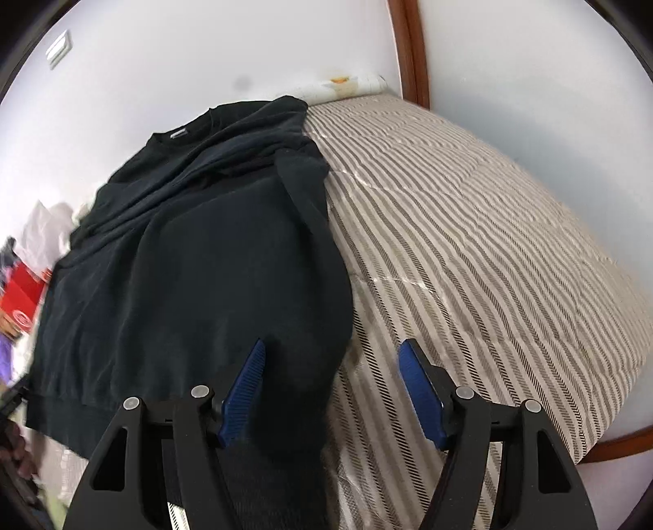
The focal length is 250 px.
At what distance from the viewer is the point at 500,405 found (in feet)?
0.209

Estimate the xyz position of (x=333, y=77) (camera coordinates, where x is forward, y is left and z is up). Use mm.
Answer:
(461, -8, 466)

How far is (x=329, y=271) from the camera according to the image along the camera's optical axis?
145 millimetres

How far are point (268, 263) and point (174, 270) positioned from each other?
0.269 ft

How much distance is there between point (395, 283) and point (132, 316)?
7.29 inches

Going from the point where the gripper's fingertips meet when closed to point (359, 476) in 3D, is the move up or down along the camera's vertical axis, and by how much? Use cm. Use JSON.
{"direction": "down", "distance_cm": 5.4}

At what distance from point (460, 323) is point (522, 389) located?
0.053 metres

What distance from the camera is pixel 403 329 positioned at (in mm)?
128

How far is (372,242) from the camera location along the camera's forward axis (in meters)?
0.171

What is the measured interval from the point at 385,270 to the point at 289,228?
0.070 metres

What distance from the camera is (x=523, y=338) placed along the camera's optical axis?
107 millimetres

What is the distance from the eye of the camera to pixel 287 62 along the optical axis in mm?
424

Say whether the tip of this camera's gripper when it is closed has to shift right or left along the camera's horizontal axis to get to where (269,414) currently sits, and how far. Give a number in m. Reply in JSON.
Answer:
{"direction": "left", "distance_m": 0.029}

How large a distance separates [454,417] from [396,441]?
4.4 centimetres

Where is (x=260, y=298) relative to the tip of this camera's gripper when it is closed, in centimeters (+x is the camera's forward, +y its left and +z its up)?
(1.1, 4.1, 2.3)

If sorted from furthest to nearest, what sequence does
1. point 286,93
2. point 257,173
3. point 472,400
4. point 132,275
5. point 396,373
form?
point 286,93 > point 257,173 > point 132,275 > point 396,373 > point 472,400

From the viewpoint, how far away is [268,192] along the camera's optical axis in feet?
0.645

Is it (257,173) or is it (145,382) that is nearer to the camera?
(145,382)

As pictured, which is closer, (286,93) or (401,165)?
(401,165)

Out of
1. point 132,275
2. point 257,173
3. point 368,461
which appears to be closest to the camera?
point 368,461

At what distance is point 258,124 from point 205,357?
1.082ft

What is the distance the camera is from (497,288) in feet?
0.427

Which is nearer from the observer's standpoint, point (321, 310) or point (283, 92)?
point (321, 310)

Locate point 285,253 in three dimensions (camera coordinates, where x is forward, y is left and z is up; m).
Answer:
(0.155, 0.028, 0.013)

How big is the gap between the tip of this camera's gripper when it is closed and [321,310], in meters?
0.018

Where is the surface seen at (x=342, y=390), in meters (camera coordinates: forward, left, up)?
(0.114, -0.006, -0.056)

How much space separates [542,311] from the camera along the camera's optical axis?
113 millimetres
